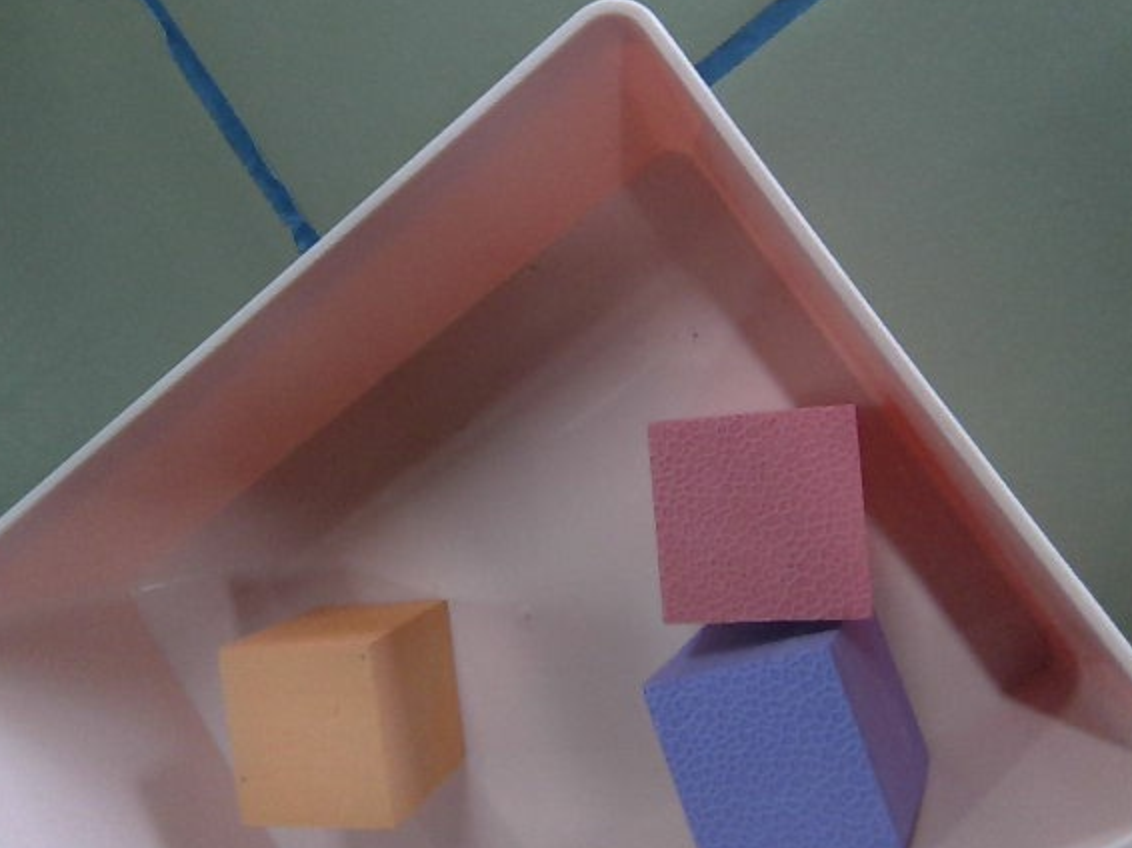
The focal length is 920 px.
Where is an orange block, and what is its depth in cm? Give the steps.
Pixel: (343, 717)
Edge pixels: (230, 733), (458, 705)
Size in pixels = √((458 - 230)² + (733 - 705)²) = 230 px
Real size ≈ 8.1 cm
Distance = focal length × real size / size in pixels = 920 × 8.1 / 230 = 32.4 cm
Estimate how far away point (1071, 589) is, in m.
0.212
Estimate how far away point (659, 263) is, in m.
0.339
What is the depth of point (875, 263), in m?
0.320
